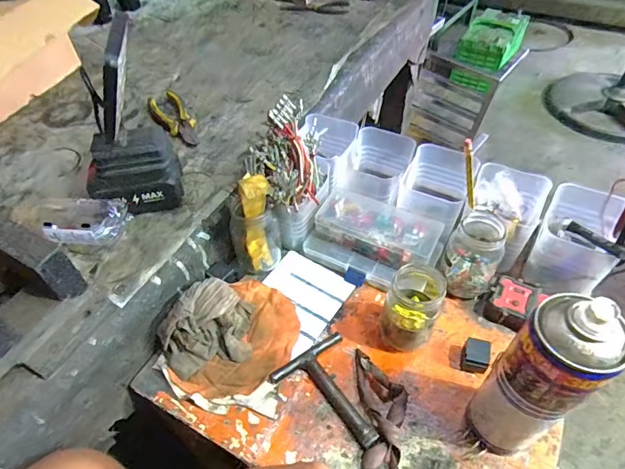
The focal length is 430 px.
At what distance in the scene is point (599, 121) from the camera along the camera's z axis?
5.157 feet

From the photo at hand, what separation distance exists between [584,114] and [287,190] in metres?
1.50

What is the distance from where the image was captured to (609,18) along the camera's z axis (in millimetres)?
2034

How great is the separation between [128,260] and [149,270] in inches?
1.34

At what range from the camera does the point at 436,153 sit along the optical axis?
0.64 metres

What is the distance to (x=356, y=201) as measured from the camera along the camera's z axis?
632 mm

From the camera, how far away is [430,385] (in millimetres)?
491

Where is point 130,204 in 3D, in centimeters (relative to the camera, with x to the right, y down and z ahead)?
(-23.5, -3.9, 54.3)

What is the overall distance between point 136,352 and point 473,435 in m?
0.38

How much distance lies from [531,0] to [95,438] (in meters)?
2.41

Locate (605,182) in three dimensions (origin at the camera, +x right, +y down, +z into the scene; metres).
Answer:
(0.931, -0.163, 1.434)

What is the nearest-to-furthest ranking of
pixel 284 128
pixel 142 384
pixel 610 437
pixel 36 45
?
pixel 142 384
pixel 284 128
pixel 36 45
pixel 610 437

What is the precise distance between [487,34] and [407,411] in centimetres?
155.1

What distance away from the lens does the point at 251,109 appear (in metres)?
0.73

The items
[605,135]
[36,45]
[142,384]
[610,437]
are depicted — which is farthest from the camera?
[605,135]

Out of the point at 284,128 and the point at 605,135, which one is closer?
the point at 284,128

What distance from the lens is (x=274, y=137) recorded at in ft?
1.91

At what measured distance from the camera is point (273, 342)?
0.52 m

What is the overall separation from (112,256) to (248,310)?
183 millimetres

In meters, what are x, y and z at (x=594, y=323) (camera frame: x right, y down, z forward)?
(0.184, 0.059, 0.290)

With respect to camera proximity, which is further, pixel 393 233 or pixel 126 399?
pixel 393 233

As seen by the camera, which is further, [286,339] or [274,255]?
[274,255]

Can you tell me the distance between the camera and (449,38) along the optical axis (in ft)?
6.37
